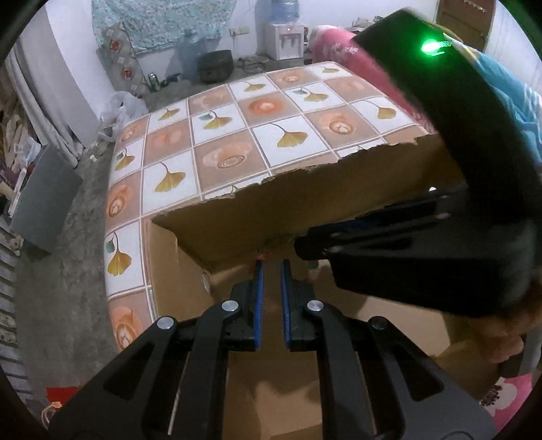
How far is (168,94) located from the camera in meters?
1.28

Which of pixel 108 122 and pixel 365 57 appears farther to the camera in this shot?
pixel 108 122

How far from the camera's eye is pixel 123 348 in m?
0.17

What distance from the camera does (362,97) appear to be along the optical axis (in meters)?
0.34

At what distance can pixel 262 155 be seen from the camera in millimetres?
286

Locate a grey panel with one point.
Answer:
[44,196]

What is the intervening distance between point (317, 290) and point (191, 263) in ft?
0.40

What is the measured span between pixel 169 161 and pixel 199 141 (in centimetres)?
5.9

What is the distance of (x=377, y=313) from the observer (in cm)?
17.8

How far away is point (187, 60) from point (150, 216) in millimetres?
1749

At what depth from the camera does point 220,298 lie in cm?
19.5

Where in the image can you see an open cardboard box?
(338, 189)

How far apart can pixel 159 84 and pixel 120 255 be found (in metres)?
1.79

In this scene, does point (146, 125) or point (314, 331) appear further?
point (146, 125)

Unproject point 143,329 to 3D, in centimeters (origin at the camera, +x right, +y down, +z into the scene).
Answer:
(-15.0, 13.2, 18.0)

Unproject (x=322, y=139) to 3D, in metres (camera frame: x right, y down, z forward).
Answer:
(0.075, -0.116, 0.294)

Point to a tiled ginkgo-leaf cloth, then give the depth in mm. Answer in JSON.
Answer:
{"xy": [220, 135], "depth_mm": 315}

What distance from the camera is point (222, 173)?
0.28 m

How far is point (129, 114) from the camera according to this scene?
109.2cm

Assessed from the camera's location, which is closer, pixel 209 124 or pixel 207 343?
pixel 207 343
